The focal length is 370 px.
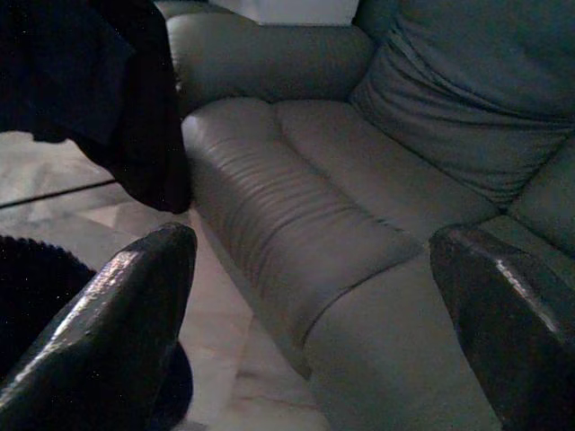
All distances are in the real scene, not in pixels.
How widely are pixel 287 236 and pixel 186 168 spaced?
0.881 ft

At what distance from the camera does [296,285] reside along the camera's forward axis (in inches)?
20.62

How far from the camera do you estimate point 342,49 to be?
90.8 cm

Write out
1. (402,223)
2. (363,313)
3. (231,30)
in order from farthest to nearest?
(231,30)
(402,223)
(363,313)

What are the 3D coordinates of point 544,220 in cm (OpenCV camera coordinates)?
(48.5, 2.0, 67.3)

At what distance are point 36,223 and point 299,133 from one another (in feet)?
2.60

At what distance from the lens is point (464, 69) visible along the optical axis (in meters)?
0.75

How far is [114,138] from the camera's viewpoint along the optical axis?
60.4 centimetres

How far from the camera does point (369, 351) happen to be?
44.5 cm

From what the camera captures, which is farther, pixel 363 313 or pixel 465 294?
pixel 363 313

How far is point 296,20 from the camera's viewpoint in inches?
34.93

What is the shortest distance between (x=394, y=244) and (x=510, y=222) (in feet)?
0.96

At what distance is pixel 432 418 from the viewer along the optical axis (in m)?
0.39

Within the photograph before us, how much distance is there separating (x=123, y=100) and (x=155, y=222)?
1.909ft

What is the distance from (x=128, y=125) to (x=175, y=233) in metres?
0.56

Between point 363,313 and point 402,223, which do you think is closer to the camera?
point 363,313

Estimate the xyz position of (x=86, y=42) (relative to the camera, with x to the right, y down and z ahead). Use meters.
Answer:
(-0.275, -0.231, 0.500)

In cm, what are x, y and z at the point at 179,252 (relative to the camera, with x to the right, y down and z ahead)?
(-2.6, 1.0, 8.7)

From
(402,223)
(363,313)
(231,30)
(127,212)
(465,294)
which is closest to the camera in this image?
(465,294)

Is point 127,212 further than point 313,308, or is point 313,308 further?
point 127,212

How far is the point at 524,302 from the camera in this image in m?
0.06

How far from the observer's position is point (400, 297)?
1.597 ft

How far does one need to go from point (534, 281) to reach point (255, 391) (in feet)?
2.62
